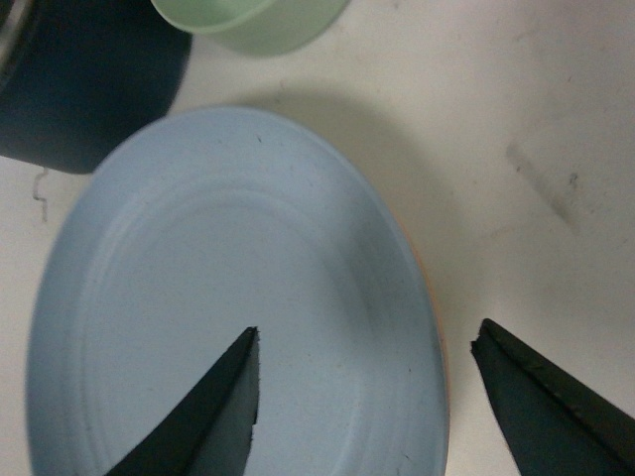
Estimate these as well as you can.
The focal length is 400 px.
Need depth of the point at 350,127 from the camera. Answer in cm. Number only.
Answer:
18.7
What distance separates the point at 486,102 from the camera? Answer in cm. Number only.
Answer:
16.1
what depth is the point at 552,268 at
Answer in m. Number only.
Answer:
0.145
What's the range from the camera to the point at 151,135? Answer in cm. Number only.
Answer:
20.2
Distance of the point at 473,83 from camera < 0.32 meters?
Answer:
yes
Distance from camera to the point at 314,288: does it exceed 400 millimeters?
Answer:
no
